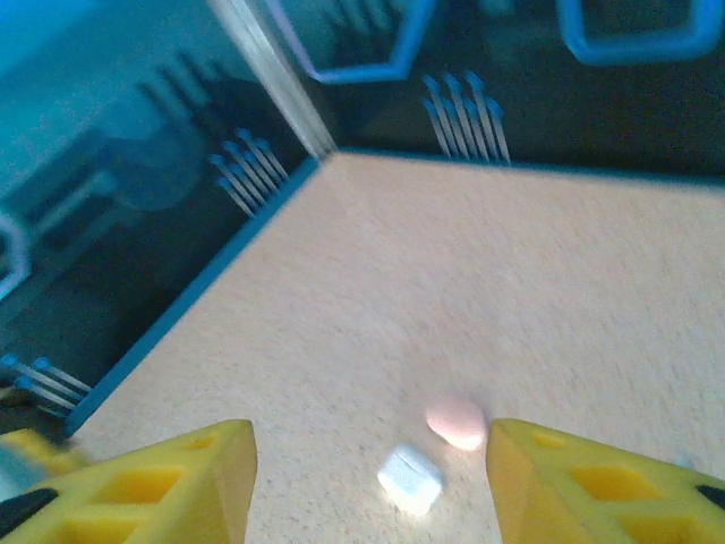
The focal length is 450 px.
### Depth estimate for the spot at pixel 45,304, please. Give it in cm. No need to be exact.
~69 cm

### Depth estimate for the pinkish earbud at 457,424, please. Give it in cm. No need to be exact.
~40 cm

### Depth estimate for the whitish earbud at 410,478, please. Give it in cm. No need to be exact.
~40 cm

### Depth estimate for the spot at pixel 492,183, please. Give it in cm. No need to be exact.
~63 cm

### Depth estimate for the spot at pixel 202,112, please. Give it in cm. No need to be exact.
~78 cm

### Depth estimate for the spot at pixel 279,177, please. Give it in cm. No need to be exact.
~92 cm

